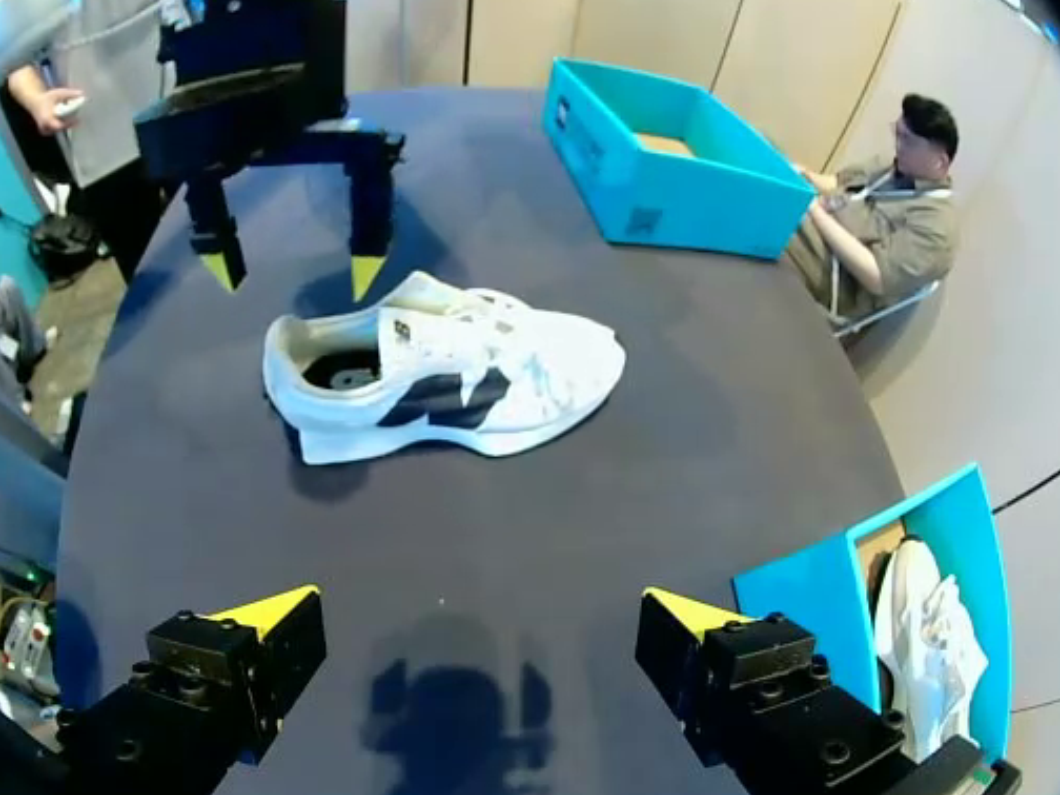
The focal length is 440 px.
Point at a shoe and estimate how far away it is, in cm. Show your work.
Position in the image: (482, 371)
Edge pixels: (440, 283), (447, 441)
Size in pixels = √((447 - 440)² + (441 - 283)²) = 158 px
Real size ≈ 12.1 cm
Distance = focal length × real size / size in pixels = 440 × 12.1 / 158 = 33.7 cm
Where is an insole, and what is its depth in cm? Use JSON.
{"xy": [356, 369], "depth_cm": 34.4}
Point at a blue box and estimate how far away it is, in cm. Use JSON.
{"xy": [730, 196], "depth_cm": 42.9}
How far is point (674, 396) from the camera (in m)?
0.404
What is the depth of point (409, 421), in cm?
32.2
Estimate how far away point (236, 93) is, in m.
0.099
